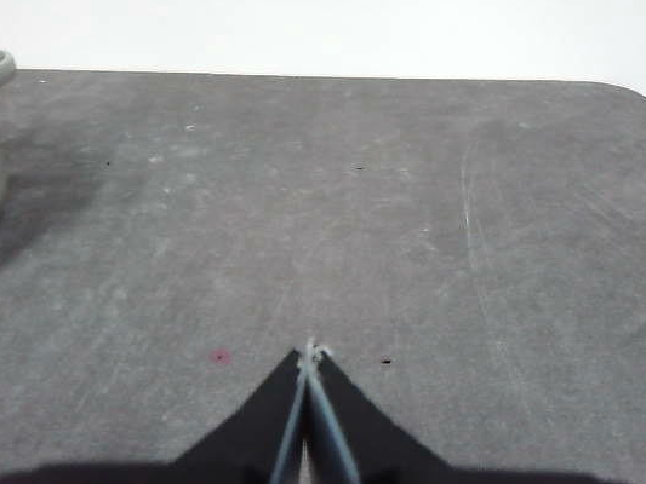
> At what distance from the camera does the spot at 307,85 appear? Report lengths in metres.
I'd say 0.692 m.
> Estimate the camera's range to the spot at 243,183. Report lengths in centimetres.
Around 46.1 cm.
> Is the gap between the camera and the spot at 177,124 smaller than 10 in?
no
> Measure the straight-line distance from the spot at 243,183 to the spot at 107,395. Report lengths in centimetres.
~23.6 cm
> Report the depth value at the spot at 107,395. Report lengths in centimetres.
Its depth is about 26.5 cm.
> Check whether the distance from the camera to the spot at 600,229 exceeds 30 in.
no
